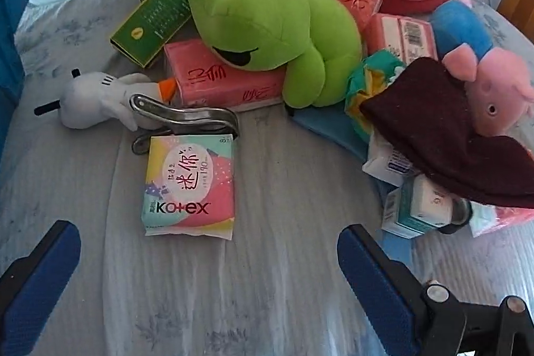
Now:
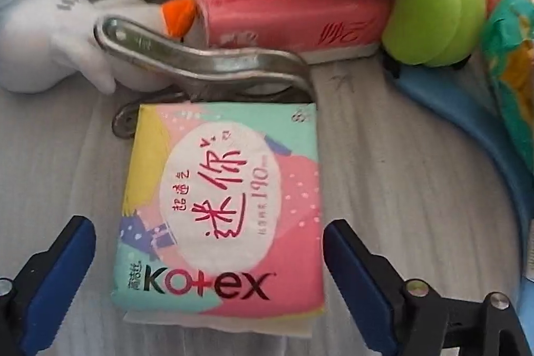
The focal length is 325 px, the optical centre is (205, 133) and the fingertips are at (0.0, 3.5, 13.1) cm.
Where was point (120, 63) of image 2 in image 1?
[141, 116]
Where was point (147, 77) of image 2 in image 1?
[153, 122]
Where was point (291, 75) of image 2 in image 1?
[224, 120]
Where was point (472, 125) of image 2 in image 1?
[341, 140]
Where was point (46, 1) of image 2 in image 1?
[95, 79]
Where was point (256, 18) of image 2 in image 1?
[207, 91]
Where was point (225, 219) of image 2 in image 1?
[189, 182]
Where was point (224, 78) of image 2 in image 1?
[190, 123]
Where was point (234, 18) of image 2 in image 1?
[195, 92]
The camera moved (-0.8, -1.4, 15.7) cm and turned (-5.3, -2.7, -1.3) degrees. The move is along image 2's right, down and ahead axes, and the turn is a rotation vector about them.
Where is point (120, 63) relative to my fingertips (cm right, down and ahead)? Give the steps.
In image 1: (141, 116)
Lens distortion: small
With the camera's turn undone = (141, 116) rotated by (5.3, 2.7, 1.3) degrees = (157, 85)
Shift in x = 157 - 120 = 37 px
Pixels from centre = 157 - 205 = -48 px
Depth = (focal length * move right - pixels from centre * move ahead) / shift = (325 * (-0.8) - (-48) * 15.7) / 37 = (-260 - (-753.6)) / 37 = 493.6 / 37 = 13.3 cm
Right of the camera = (x - centre x) * depth / focal length = (120 - 205) * 13.3 / 325 = -3.5 cm
Down from the camera = (y - centre y) * depth / focal length = (63 - 133) * 13.3 / 325 = -2.9 cm
From the fingertips = (right, down, depth) - fingertips = (-3.5, -2.9, 13.3) - (0.0, 3.5, 13.1) = (-3.5, -6.4, 0.2) cm
Between the fingers? no
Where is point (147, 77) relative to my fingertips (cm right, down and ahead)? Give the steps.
In image 1: (153, 122)
Lens distortion: too large to triangulate
Depth by eye ~ 15.4 cm
Right of the camera = (x - centre x) * depth / focal length = (147 - 205) * 15.4 / 325 = -2.7 cm
Down from the camera = (y - centre y) * depth / focal length = (77 - 133) * 15.4 / 325 = -2.7 cm
From the fingertips = (right, down, depth) - fingertips = (-2.7, -2.7, 15.4) - (0.0, 3.5, 13.1) = (-2.7, -6.2, 2.3) cm
Between the fingers? no
